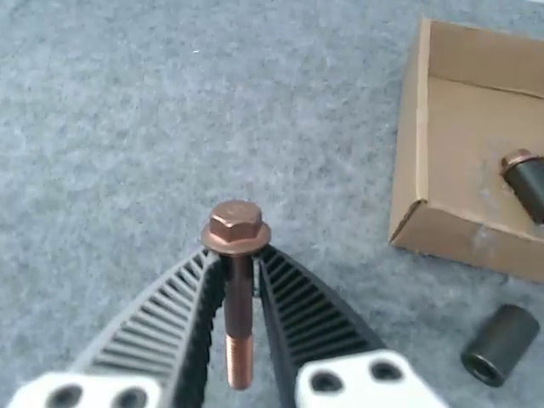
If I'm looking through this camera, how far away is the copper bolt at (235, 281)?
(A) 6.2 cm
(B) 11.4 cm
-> (B) 11.4 cm
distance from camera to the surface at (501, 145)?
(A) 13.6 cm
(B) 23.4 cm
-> (B) 23.4 cm
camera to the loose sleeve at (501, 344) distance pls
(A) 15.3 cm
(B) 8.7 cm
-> (A) 15.3 cm
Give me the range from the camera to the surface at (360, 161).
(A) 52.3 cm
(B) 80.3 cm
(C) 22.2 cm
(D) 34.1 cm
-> (C) 22.2 cm
